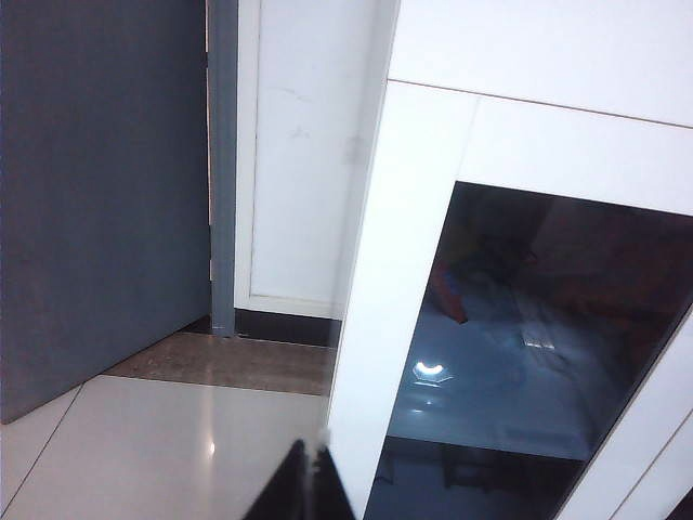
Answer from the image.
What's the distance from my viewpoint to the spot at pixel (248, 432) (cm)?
102.0 centimeters
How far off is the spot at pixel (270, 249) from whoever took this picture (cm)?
115.3 centimeters
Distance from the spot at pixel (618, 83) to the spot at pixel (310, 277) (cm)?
90.2 centimeters
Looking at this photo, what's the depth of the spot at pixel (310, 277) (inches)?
47.0 inches
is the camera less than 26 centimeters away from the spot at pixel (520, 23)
no
